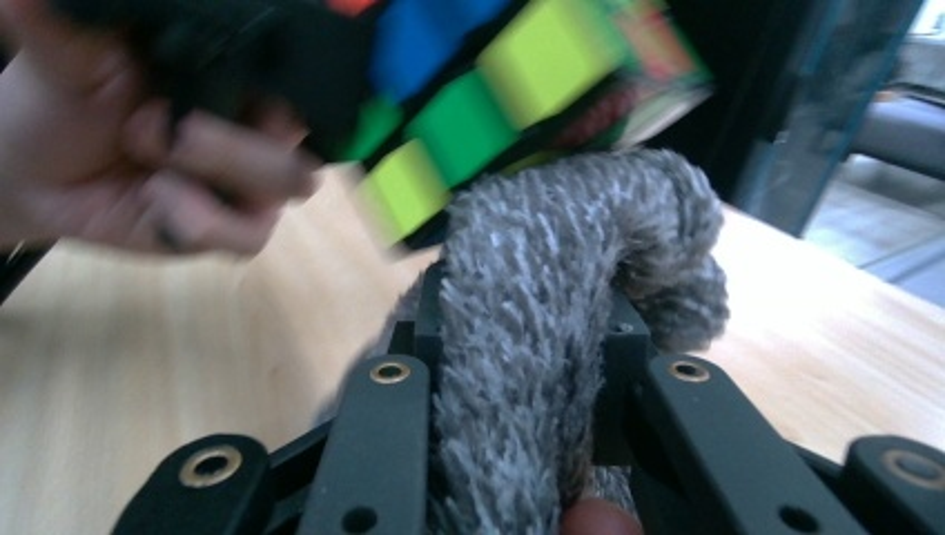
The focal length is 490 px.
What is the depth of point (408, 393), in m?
0.067
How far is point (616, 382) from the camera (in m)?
0.079
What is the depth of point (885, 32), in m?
1.375
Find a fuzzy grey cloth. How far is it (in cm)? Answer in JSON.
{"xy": [596, 219], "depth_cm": 8.0}
